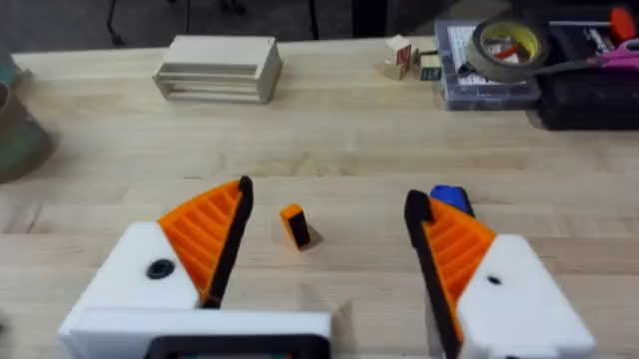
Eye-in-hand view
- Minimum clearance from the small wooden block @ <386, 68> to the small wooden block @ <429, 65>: 0.9 inches
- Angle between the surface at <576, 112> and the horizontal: 87 deg
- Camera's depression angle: 56 deg
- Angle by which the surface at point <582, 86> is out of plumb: 80 deg
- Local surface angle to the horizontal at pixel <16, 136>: 85 deg
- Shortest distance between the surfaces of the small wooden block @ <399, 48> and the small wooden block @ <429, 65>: 0.6 inches
